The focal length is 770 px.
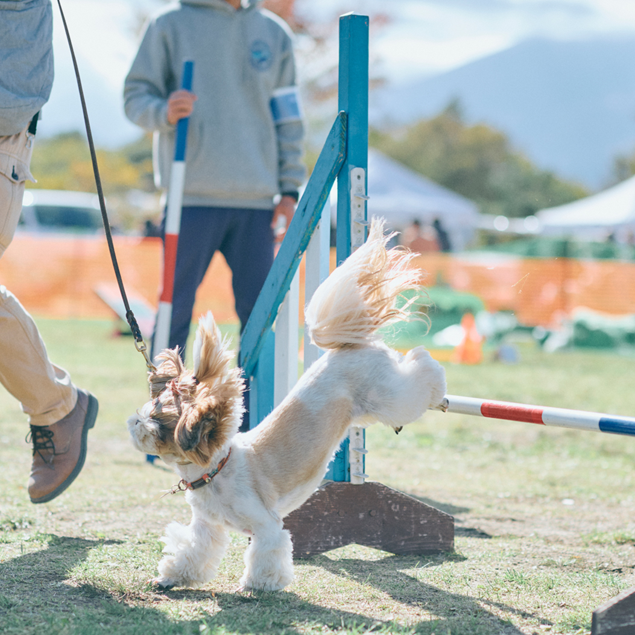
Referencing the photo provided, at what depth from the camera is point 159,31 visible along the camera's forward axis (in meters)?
4.08

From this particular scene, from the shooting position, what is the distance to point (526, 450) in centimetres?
537

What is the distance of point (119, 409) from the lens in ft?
20.1

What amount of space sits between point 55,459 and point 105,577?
2.29 ft

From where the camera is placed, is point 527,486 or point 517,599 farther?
point 527,486

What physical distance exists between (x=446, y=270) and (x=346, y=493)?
11.6 metres

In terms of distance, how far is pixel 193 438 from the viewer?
223 centimetres

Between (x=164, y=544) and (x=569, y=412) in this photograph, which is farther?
(x=164, y=544)

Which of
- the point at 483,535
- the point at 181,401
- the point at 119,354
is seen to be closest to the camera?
the point at 181,401

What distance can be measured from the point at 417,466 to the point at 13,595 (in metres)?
2.85

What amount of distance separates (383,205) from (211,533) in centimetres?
1729

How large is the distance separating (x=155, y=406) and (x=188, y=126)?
2132 millimetres

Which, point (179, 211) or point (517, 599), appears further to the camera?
point (179, 211)

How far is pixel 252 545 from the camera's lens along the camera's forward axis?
243 cm

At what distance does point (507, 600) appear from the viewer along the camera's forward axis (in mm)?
2517

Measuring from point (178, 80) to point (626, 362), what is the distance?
8899 mm

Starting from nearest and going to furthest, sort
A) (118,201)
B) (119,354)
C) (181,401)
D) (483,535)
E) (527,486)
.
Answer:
1. (181,401)
2. (483,535)
3. (527,486)
4. (119,354)
5. (118,201)

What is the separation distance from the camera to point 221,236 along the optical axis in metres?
4.04

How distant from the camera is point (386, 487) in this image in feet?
10.1

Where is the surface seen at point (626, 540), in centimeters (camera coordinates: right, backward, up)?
(132, -329, -95)

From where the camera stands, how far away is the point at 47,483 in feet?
10.0

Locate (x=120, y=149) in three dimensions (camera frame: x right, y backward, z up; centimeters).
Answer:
(-1556, -6109, 1327)

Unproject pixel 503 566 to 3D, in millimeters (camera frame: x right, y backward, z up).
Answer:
(701, -2908, -936)
